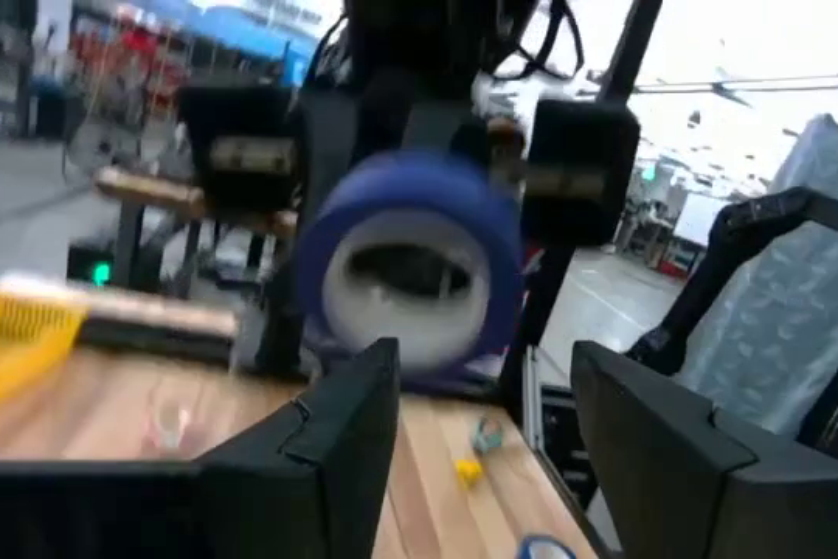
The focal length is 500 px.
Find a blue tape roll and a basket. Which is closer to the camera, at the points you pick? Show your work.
Blue tape roll: at (416, 199), depth ≈ 12.6 cm
Basket: at (10, 334), depth ≈ 61.3 cm
Comparison: 12.6 < 61.3
Answer: blue tape roll
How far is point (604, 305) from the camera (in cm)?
427.4
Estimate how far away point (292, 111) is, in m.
0.204
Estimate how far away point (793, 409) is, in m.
1.907
